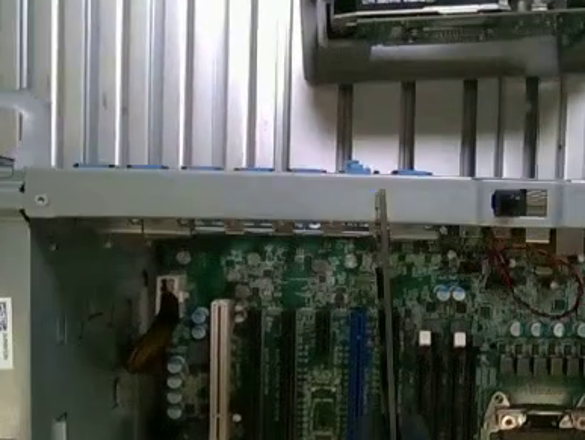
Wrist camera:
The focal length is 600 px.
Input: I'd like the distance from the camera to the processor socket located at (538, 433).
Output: Around 34.8 centimeters
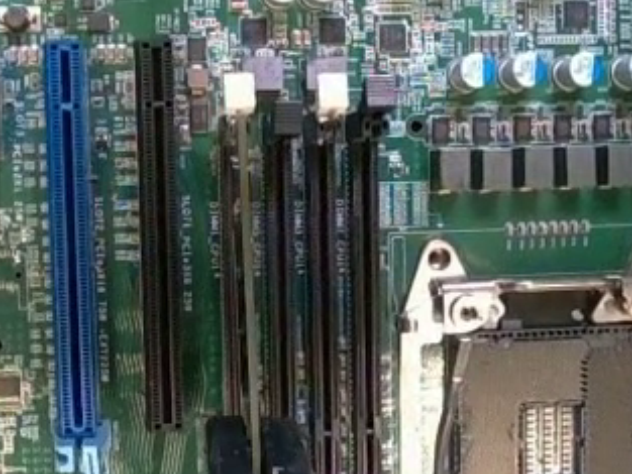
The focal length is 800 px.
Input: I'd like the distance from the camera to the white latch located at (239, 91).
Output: Around 17.2 centimeters
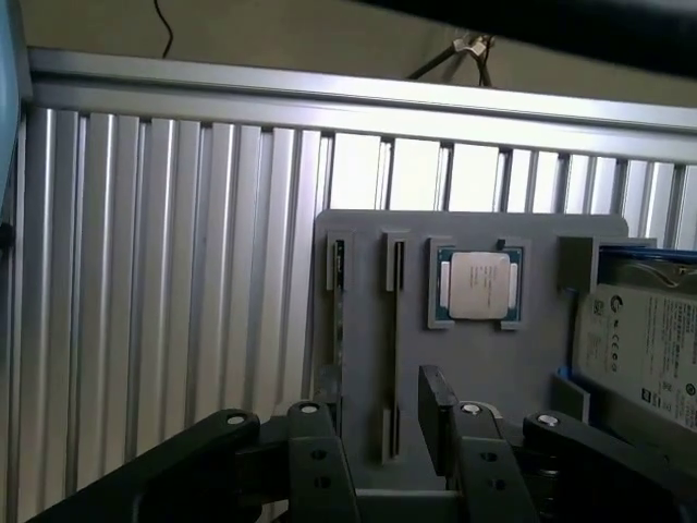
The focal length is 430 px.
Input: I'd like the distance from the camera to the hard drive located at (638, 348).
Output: Around 22.1 centimeters
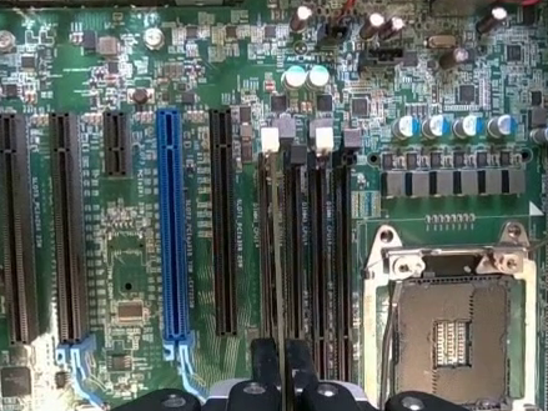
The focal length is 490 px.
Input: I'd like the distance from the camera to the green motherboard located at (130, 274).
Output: Around 19.8 centimeters
